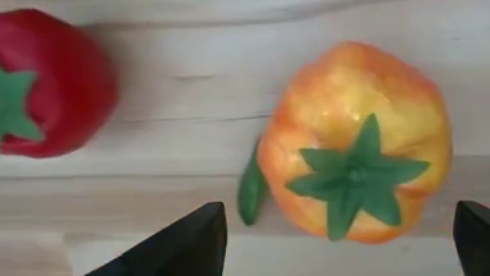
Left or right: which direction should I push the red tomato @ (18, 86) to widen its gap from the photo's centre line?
left

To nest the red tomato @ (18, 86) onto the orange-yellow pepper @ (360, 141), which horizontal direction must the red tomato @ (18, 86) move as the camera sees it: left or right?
right

